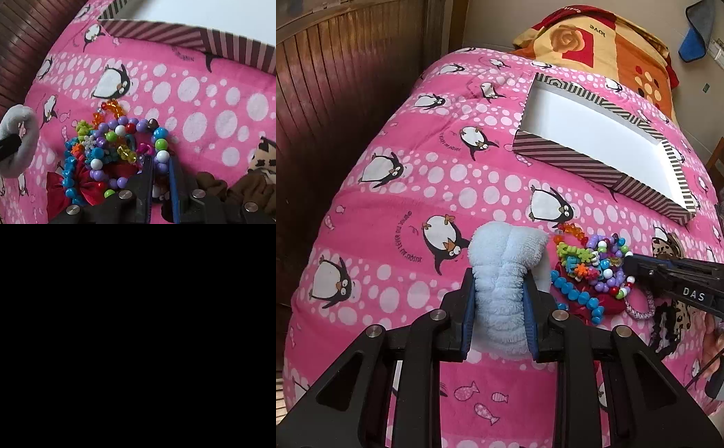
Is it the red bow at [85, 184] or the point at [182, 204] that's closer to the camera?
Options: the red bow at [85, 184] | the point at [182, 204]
the point at [182, 204]
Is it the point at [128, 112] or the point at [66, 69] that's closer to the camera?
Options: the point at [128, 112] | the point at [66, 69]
the point at [128, 112]
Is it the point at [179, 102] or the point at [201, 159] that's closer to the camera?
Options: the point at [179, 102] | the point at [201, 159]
the point at [201, 159]
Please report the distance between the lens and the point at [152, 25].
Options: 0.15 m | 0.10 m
0.15 m
